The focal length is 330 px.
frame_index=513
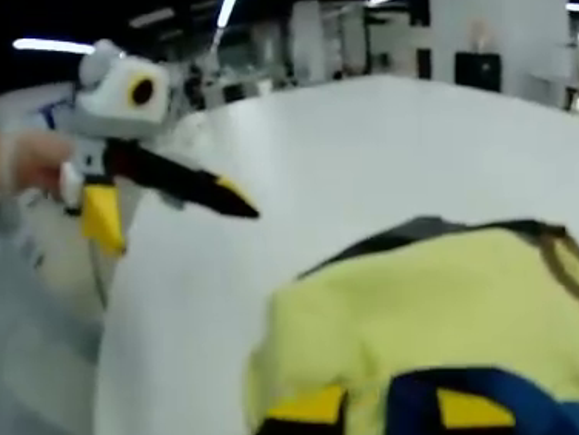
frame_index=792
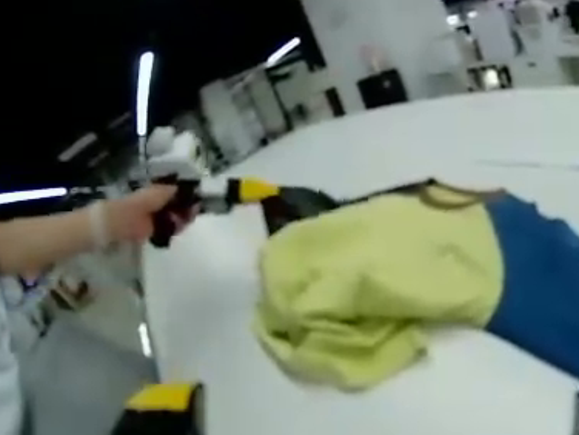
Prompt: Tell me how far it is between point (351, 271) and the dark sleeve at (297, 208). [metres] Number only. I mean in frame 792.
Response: 0.158

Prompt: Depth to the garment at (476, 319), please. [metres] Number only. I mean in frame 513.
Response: 0.192

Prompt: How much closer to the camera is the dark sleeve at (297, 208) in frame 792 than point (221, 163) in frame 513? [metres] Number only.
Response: 0.255

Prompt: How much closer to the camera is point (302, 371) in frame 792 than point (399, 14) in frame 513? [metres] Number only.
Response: 3.989

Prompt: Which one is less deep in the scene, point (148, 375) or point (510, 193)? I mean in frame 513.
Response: point (148, 375)

